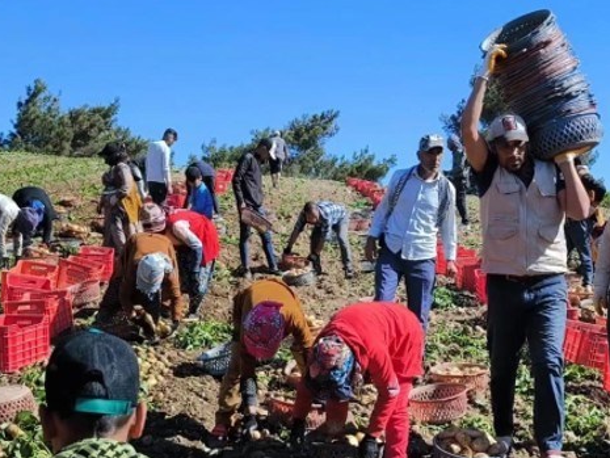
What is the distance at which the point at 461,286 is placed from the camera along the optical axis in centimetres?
1019

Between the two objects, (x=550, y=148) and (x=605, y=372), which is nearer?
(x=550, y=148)

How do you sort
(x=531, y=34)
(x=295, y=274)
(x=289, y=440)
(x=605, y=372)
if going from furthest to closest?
(x=295, y=274), (x=605, y=372), (x=289, y=440), (x=531, y=34)

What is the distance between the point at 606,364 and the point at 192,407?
10.5 ft

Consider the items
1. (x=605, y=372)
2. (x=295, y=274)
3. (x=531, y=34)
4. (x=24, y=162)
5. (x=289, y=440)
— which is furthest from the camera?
(x=24, y=162)

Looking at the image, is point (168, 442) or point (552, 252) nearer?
point (552, 252)

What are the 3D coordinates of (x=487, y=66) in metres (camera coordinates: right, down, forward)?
(0.90, -0.80, 4.13)

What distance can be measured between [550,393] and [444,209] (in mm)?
2110

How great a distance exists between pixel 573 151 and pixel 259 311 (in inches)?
75.8

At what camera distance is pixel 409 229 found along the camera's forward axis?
594 cm

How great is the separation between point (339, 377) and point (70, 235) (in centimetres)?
1035

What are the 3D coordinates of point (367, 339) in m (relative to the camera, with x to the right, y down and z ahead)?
(0.32, 0.57, 4.33)

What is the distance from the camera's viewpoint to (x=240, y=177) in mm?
10743

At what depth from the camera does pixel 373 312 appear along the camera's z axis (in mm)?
4537

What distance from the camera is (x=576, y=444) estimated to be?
17.1 ft

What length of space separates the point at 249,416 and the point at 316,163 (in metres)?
44.8

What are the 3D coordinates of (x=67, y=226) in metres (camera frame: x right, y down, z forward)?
(-3.82, -0.04, 13.90)

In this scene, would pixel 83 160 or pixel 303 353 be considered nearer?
pixel 303 353

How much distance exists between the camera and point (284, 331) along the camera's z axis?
4889 millimetres

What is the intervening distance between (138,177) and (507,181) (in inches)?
328

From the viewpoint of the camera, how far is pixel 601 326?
7.02 meters

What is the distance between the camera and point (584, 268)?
30.9 feet

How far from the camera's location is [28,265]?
9116 millimetres
